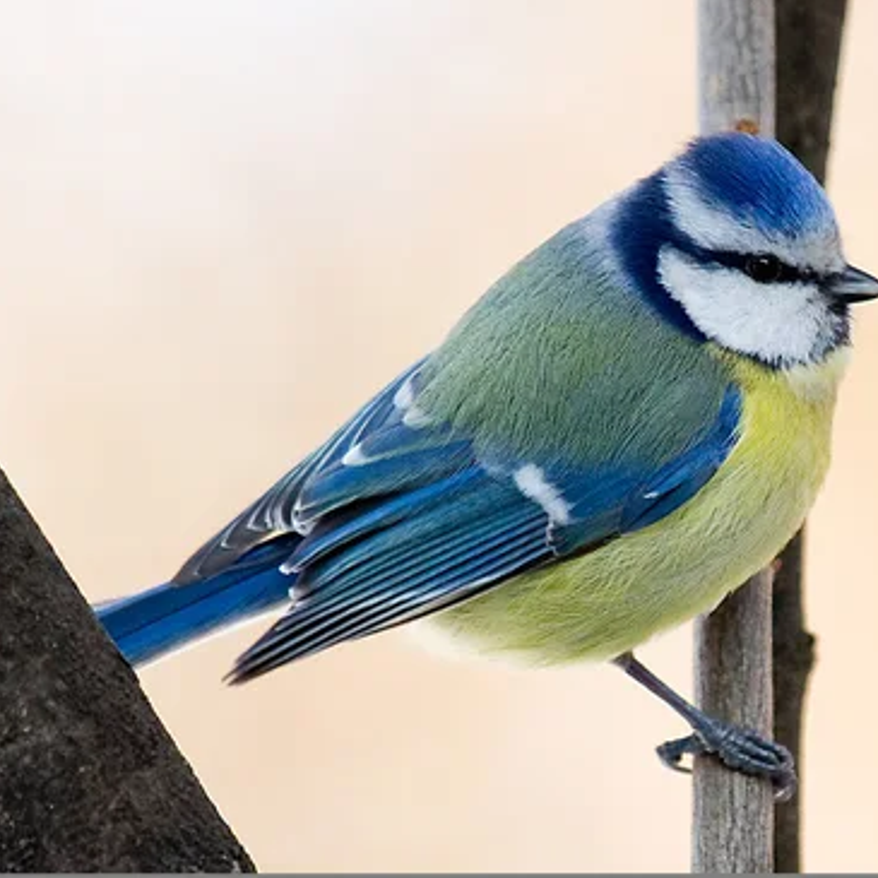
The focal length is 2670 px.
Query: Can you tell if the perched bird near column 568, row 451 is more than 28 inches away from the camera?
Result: no
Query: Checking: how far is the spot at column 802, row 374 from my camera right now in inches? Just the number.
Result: 13.4
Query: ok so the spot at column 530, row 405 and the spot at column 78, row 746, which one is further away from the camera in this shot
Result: spot at column 530, row 405
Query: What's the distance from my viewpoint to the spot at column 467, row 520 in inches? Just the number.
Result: 13.1
